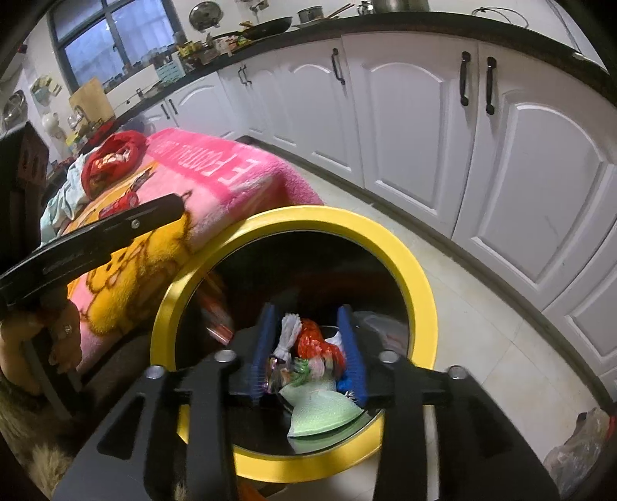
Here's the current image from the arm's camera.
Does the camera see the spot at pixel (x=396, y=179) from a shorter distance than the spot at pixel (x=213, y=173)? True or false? False.
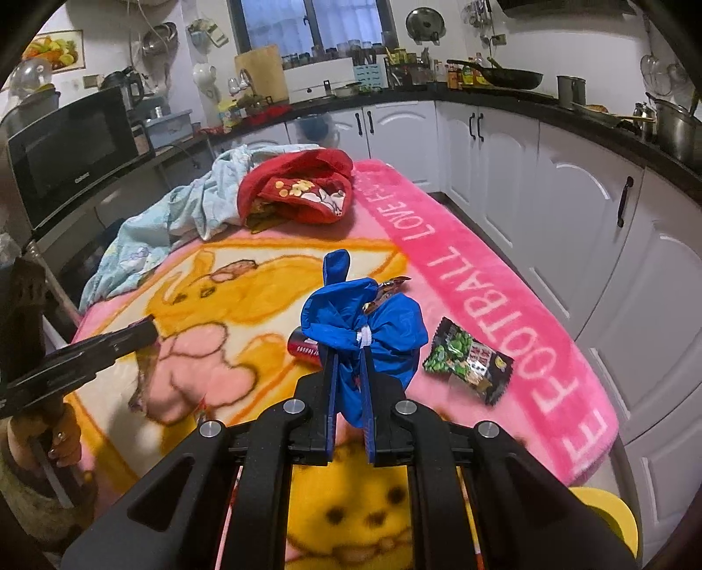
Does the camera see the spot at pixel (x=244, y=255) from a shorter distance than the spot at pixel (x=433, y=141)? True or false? True.
